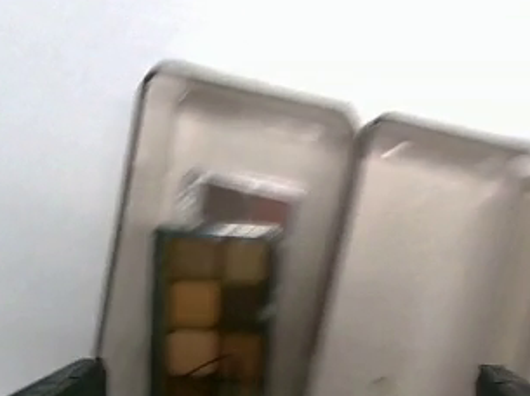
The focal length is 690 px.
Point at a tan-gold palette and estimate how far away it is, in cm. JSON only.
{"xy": [214, 271], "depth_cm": 28.4}
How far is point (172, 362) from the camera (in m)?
0.289
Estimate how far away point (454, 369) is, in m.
0.316
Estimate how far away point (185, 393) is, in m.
0.292
